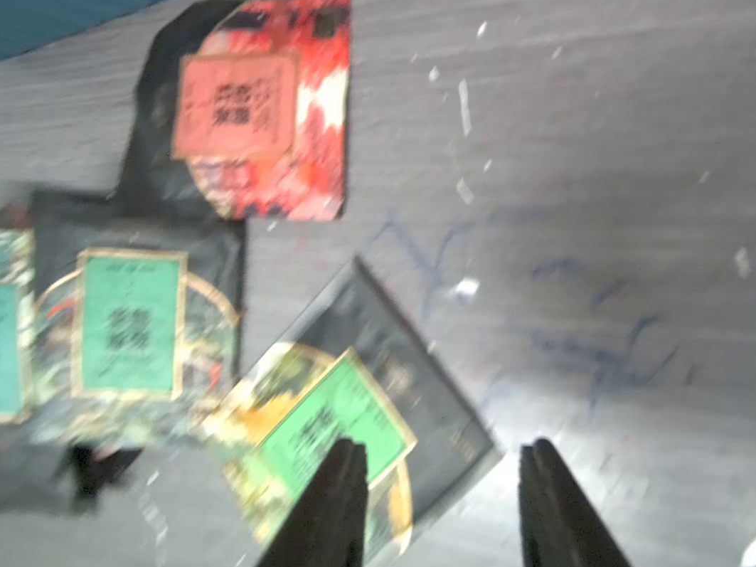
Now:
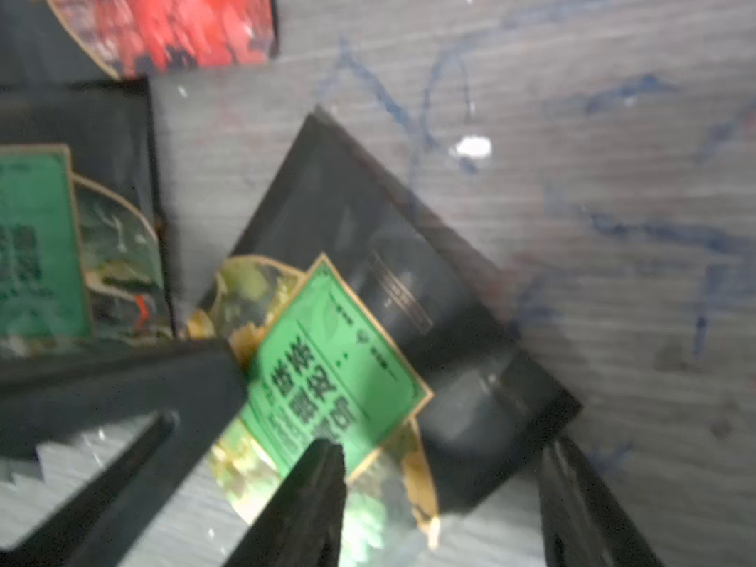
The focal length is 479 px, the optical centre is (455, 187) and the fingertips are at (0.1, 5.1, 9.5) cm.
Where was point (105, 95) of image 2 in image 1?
[214, 226]
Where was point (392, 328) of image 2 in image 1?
[394, 401]
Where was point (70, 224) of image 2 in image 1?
[174, 311]
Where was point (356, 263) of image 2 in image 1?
[372, 356]
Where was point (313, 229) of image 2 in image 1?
[343, 332]
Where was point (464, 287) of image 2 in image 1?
[446, 376]
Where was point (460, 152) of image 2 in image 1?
[458, 289]
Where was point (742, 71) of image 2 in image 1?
[613, 264]
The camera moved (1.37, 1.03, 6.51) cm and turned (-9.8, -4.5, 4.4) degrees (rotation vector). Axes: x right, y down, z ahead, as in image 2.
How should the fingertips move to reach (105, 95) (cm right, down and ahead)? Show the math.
Match in image 1: (214, 226)
Lens distortion: small
With the camera's turn undone = (214, 226) rotated by (9.8, 4.5, -4.4) degrees = (260, 160)
Parallax in x = 260 − 105 = 155 px
Pixels from centre = 260 − 455 = -195 px
Depth = (focal length × move right − pixels from centre × move ahead) / parallax = (479 × 1.37 − (-195) × 6.51) / 155 = (656.23 − (-1269.45)) / 155 = 1925.68 / 155 = 12.4 cm
Right of the camera ≈ -9.0 cm
Down from the camera ≈ -2.2 cm
From the fingertips = (right, down, depth) − fingertips = (-9.0, -2.2, 12.4) − (0.1, 5.1, 9.5) = (-9.1, -7.3, 2.9) cm
Would the fingertips close on that exact spot? no
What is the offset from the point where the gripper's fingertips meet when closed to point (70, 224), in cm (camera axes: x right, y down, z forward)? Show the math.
Match in image 1: (174, 311)
Lens distortion: small
With the camera's turn undone = (174, 311) rotated by (9.8, 4.5, -4.4) degrees = (237, 241)
Parallax in x = 237 − 70 = 167 px
Pixels from centre = 237 − 455 = -218 px
Depth = (focal length × move right − pixels from centre × move ahead) / parallax = (479 × 1.37 − (-218) × 6.51) / 167 = (656.23 − (-1419.18)) / 167 = 2075.41 / 167 = 12.4 cm
Right of the camera = (x − centre x) × depth / focal length = (70 − 455) × 12.4 / 479 = -10.0 cm
Down from the camera = (y − centre y) × depth / focal length = (224 − 187) × 12.4 / 479 = 1.0 cm
From the fingertips = (right, down, depth) − fingertips = (-10.0, 1.0, 12.4) − (0.1, 5.1, 9.5) = (-10.1, -4.1, 2.9) cm
Would the fingertips close on that exact spot? no
